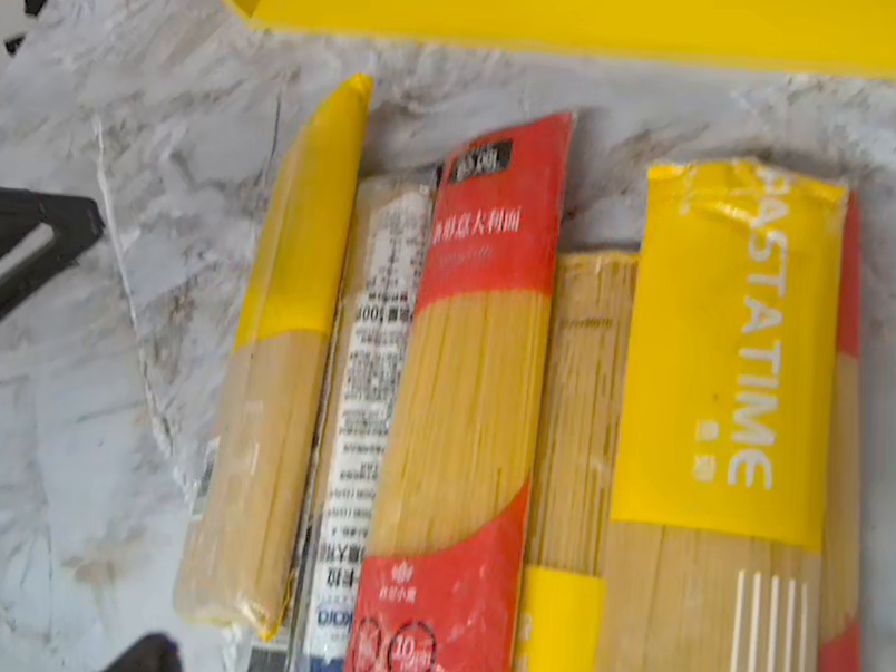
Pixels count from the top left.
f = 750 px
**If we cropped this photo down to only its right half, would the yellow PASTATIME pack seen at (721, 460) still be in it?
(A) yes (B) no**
(A) yes

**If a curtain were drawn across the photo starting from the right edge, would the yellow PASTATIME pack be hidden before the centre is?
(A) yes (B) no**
(A) yes

